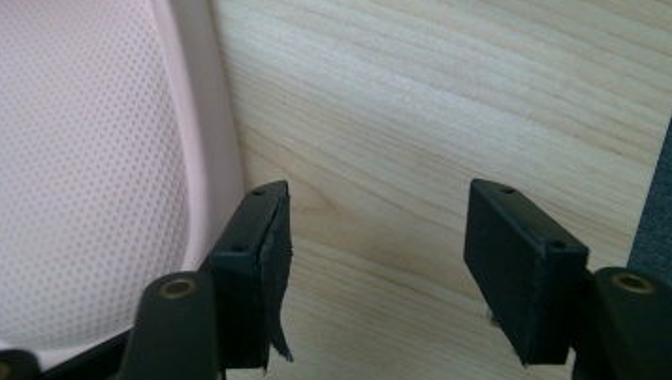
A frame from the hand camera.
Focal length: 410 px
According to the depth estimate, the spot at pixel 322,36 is 147 mm from the camera.
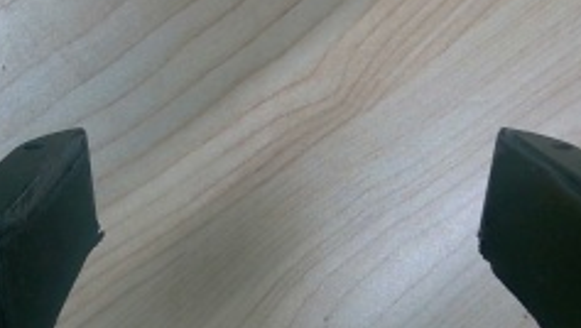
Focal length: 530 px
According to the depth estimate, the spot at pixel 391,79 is 164 mm from the camera.
